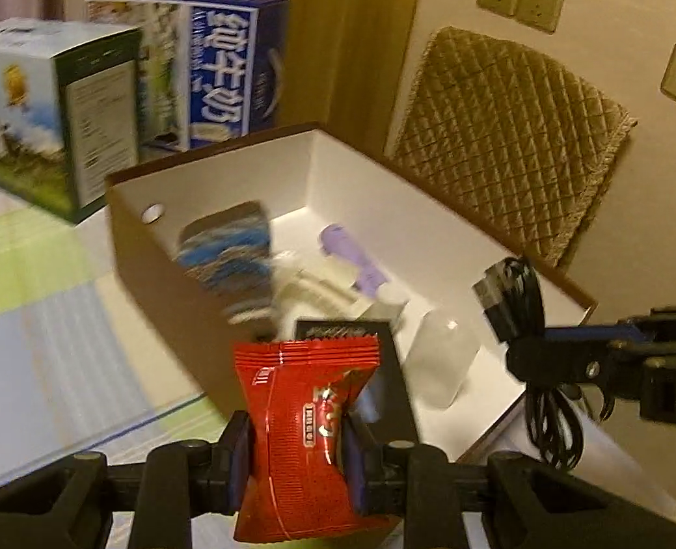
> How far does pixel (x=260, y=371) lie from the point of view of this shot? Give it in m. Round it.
0.15 metres.
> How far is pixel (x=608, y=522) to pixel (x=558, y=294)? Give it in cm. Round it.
33 centimetres.
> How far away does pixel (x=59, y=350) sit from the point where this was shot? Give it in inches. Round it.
14 inches.
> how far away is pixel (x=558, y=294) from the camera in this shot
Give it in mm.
367 millimetres.
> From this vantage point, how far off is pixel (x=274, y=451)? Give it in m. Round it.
0.13 metres.
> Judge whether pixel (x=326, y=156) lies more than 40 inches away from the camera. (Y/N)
N.
